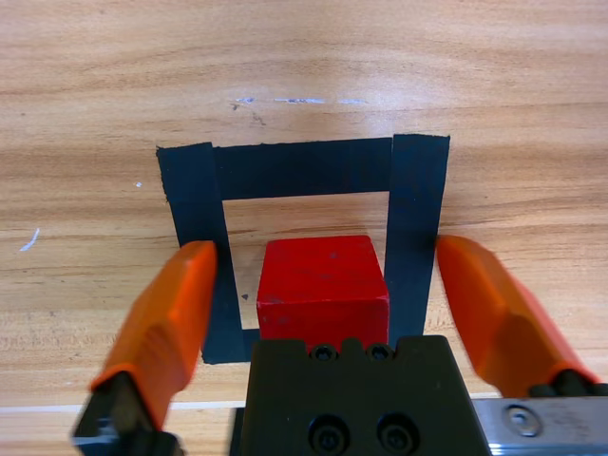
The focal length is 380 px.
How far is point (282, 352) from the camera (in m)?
0.066
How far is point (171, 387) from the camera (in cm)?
9.9
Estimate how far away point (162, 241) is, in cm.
14.8
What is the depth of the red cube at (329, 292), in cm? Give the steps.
True span ≈ 3.9 cm
Edges: (258, 292), (387, 292)
Span in the image = 387 - 258 = 129 px
Distance = focal length * true span / span in the image = 380 * 3.9 / 129 = 11.5 cm
